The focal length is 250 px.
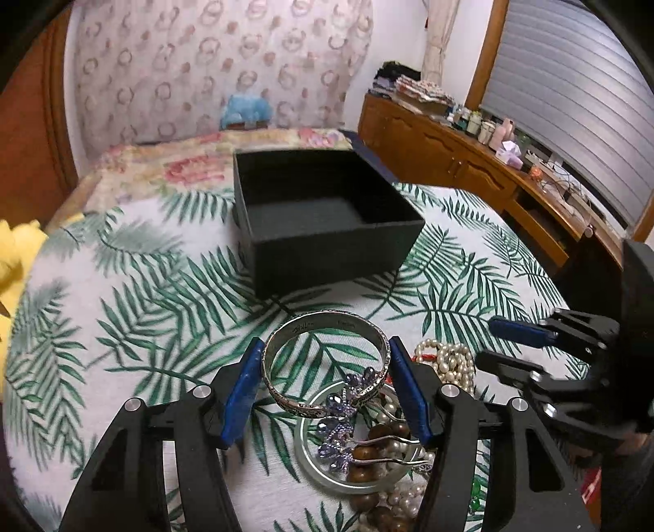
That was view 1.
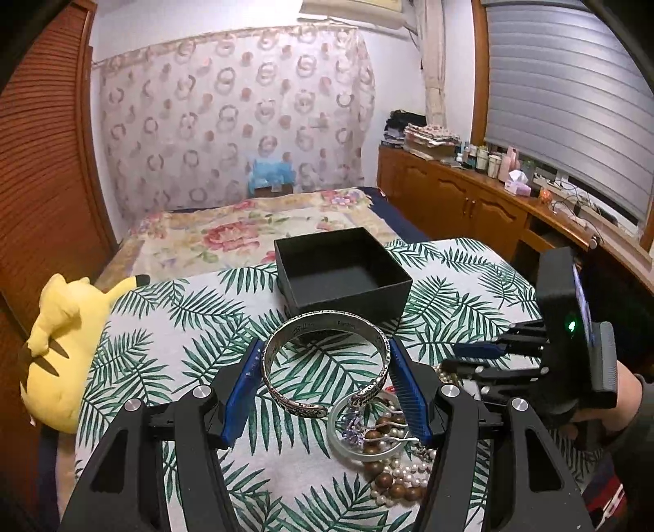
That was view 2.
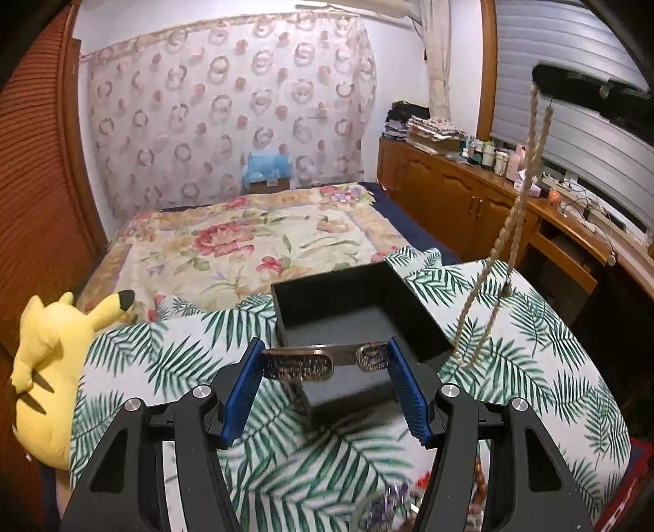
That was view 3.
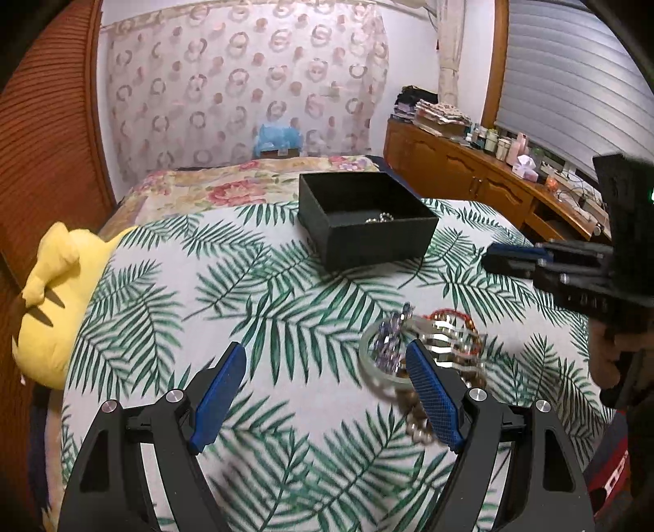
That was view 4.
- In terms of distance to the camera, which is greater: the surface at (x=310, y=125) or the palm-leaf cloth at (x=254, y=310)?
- The surface at (x=310, y=125), I'd say.
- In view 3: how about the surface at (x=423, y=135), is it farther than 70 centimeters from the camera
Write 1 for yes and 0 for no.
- 1
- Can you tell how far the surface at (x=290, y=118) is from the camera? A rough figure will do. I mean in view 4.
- The camera is 174 centimeters from the surface at (x=290, y=118).
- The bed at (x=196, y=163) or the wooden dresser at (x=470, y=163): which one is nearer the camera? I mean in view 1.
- The bed is the nearer one.
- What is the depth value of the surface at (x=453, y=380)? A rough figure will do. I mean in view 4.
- It's about 8 centimeters away.
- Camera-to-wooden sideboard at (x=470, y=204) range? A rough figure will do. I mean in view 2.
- Depth: 128 centimeters.
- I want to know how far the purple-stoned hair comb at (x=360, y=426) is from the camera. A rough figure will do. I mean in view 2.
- Estimated at 18 centimeters.
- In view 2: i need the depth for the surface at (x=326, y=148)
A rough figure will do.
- Roughly 193 centimeters.
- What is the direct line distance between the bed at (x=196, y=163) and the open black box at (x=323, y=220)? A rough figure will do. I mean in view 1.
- Around 93 centimeters, point to point.
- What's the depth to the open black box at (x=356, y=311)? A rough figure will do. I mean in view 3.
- That's 29 centimeters.
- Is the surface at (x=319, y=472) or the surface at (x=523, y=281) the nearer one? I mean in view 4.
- Looks like the surface at (x=319, y=472).
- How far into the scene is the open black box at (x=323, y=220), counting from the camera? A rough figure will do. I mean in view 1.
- It's about 25 centimeters away.
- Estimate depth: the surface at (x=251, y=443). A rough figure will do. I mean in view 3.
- Its depth is about 17 centimeters.
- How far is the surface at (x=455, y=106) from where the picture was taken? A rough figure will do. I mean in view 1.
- I'd say 136 centimeters.
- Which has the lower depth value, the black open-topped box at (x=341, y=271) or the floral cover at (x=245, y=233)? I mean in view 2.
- The black open-topped box is closest.
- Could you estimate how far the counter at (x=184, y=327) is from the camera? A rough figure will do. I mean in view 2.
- That's 27 centimeters.
